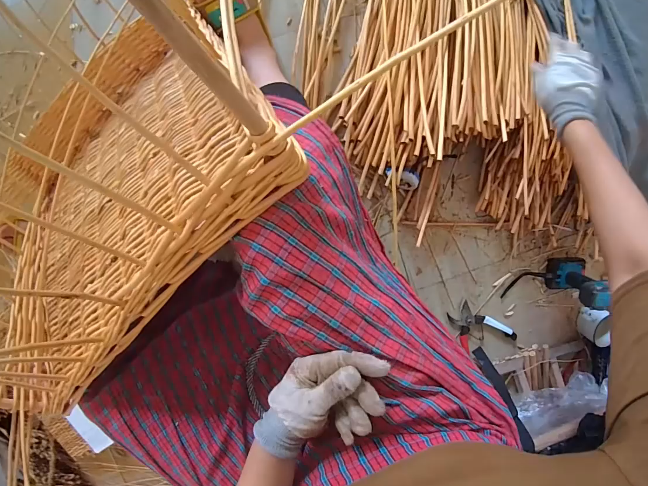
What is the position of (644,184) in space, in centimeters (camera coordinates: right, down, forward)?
(67.5, -14.2, 53.8)

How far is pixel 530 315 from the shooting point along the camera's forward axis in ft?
2.450

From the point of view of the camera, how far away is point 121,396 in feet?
1.345

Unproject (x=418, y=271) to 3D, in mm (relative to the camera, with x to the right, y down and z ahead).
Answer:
(198, 60, 739)

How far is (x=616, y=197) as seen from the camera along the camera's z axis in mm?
293

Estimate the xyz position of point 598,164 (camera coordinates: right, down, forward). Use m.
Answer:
(0.308, -0.097, 0.317)

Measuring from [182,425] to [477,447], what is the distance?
385mm

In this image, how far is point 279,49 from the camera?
641 millimetres

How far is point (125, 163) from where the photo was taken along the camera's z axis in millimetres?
502

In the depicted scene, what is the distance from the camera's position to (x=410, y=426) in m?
0.363

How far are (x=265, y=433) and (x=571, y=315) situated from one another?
30.98 inches

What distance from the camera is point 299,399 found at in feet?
1.096

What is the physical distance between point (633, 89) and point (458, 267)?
0.534 metres

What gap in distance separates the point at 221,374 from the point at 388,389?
281 millimetres

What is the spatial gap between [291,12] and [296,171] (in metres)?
0.507

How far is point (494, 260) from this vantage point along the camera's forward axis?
0.722m

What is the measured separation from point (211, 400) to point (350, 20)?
28.19 inches

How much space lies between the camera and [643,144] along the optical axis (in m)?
0.483
